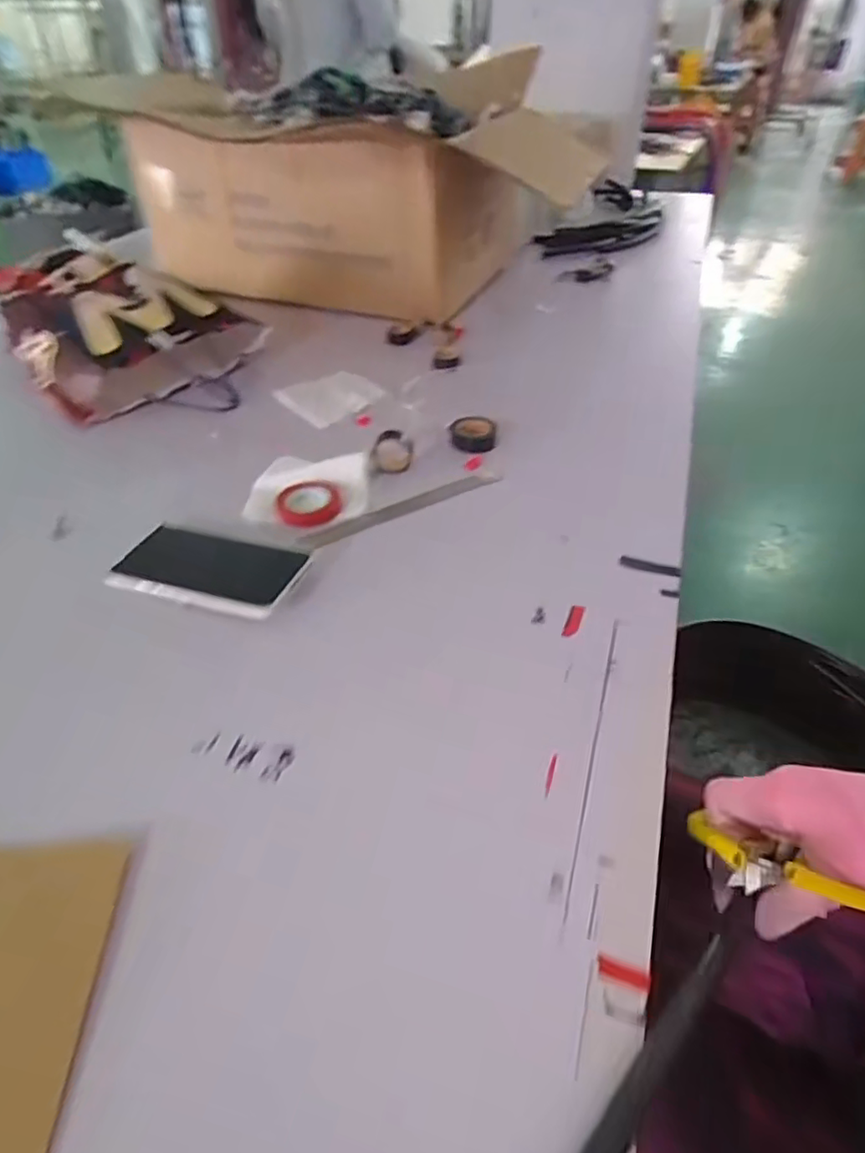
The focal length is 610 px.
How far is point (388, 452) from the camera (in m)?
0.62
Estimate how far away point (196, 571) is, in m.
0.50
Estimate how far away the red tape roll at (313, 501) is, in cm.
58.2
